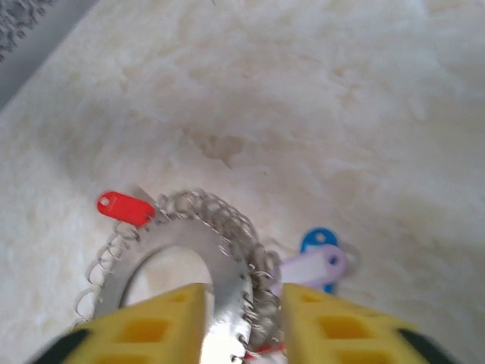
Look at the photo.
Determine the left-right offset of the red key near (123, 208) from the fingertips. Left: 9.6 cm.
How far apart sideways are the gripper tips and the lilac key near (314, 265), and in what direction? Right: 4.2 cm.
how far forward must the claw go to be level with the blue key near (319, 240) 8.0 cm.
